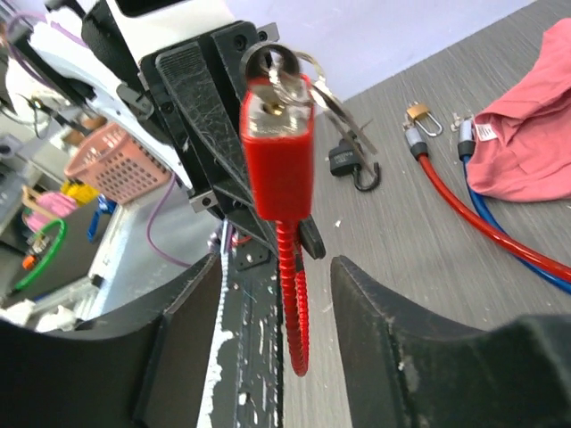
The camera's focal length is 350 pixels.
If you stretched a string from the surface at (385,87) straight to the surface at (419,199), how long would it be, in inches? around 12.1 inches
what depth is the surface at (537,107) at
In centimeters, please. around 42.0 centimeters
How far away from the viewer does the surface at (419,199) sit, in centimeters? around 49.0 centimeters
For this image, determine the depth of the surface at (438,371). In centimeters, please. around 5.2 centimeters
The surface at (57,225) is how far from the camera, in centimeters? around 134.8 centimeters
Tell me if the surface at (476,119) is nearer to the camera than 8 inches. no
